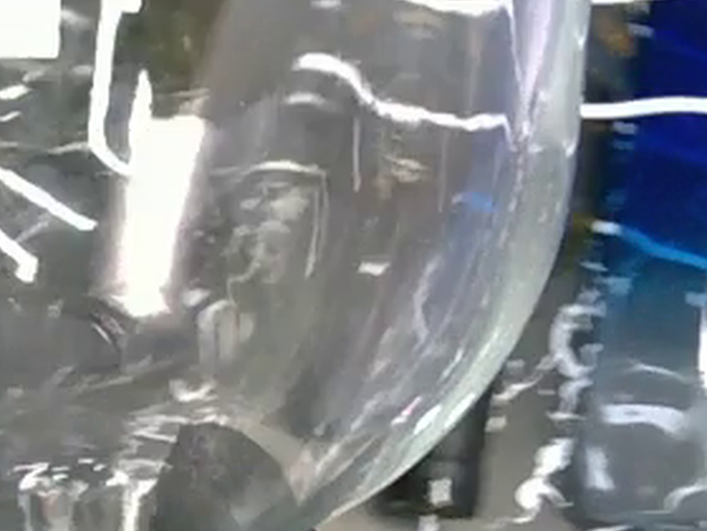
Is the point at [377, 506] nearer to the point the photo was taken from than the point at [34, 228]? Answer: No
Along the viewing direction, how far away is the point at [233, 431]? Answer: The point at [233, 431] sits about 86 mm away.
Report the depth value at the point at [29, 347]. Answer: It's about 77 mm away.
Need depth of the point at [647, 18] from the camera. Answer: I'd estimate 394 mm.
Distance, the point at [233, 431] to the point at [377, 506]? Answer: About 322 mm.
